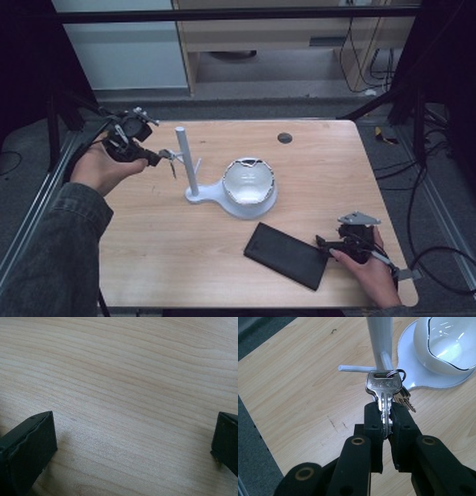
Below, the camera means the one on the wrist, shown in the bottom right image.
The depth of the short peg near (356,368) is 20 centimeters.
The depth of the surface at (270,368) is 40 centimeters.
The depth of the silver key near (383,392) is 12 centimeters.
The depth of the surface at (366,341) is 37 centimeters.
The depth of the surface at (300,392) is 37 centimeters.
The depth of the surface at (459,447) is 29 centimeters.
